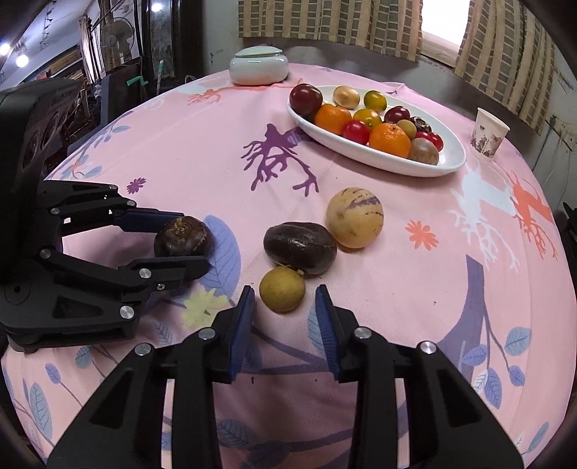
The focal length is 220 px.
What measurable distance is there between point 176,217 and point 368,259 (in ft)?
0.479

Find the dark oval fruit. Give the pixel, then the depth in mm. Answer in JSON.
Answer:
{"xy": [300, 247], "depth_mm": 120}

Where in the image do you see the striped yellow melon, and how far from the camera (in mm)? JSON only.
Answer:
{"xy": [354, 217], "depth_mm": 132}

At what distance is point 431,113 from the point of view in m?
0.338

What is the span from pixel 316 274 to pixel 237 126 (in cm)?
23.5

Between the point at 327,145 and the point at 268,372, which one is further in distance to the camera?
the point at 327,145

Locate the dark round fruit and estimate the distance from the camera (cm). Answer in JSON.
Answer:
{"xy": [183, 236], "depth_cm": 13.8}

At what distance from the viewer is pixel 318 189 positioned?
0.185m

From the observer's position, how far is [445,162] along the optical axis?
0.220 meters

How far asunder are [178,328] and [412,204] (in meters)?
0.216

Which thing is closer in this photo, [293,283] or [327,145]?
[293,283]

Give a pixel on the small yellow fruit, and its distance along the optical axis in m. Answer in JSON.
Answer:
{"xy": [282, 289], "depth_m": 0.114}

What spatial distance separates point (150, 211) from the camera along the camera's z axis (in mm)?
143

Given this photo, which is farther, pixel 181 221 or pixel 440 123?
pixel 440 123

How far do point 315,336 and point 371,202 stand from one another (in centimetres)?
9.0

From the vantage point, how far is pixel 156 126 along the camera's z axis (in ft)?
0.938

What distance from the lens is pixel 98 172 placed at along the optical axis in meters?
0.222

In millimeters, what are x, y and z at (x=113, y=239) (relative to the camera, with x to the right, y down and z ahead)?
(-159, 3, 159)

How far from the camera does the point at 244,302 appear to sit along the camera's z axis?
0.330ft

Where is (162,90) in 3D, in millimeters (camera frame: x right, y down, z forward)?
(-885, -1043, 1155)

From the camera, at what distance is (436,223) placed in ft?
0.555
